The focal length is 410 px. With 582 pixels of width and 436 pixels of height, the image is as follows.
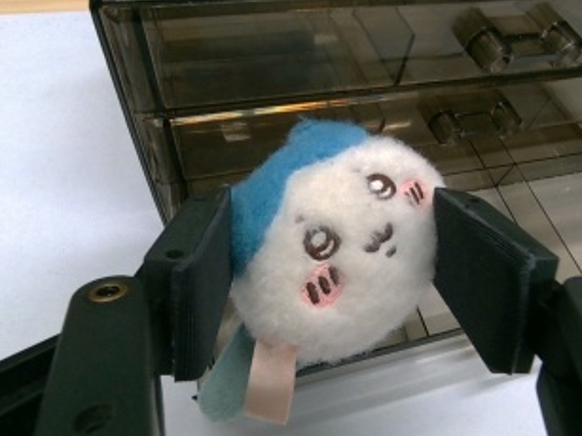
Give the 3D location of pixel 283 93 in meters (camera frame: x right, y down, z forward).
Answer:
(-0.002, -0.037, 0.123)

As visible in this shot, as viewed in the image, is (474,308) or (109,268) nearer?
(474,308)

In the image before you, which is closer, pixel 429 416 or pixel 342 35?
pixel 342 35

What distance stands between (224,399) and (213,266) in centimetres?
3.5

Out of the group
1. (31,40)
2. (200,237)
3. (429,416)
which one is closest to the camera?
(200,237)

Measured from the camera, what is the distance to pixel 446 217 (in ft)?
0.29

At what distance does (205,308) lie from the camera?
74 millimetres

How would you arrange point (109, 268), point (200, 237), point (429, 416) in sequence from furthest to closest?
point (109, 268), point (429, 416), point (200, 237)

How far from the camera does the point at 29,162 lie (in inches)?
7.61

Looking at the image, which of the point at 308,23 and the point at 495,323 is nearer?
the point at 495,323

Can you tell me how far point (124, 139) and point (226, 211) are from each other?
14.0 centimetres

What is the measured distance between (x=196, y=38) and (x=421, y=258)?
0.249 feet

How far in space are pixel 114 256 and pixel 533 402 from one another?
0.17m

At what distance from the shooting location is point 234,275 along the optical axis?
0.09 metres

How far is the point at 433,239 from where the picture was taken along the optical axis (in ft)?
0.30

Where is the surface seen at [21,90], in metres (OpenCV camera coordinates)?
(-0.140, -0.067, 0.217)

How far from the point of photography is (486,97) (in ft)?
0.48

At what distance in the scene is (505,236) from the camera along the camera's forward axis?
0.240 ft

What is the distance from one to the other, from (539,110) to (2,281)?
0.22m

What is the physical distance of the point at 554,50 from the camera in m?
0.12

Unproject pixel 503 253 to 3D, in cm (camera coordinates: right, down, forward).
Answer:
(3.8, 0.6, 7.2)

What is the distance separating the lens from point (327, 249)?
8.4cm

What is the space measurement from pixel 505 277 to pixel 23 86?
0.802 feet
